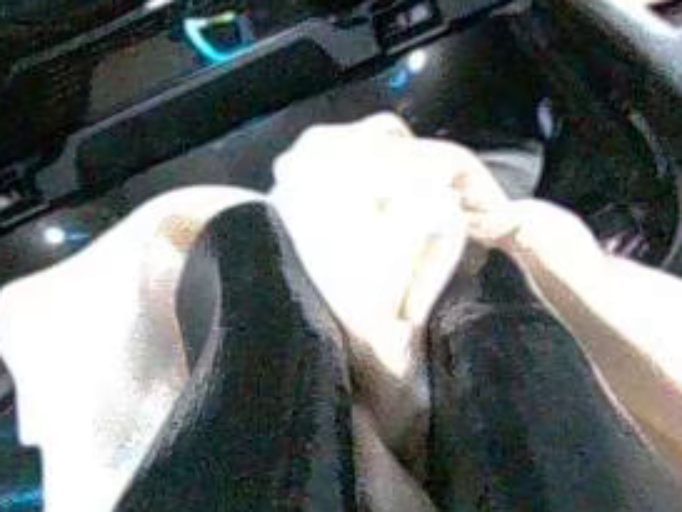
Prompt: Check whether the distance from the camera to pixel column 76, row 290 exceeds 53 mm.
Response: Yes.

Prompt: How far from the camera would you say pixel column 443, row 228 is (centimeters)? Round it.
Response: ~9 cm.

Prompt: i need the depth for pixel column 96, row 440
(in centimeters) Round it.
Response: ~10 cm.

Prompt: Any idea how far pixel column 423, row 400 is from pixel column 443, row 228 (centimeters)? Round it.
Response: ~2 cm.

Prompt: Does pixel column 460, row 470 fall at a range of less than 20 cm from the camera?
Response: Yes.

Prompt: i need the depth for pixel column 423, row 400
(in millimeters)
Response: ~79 mm.

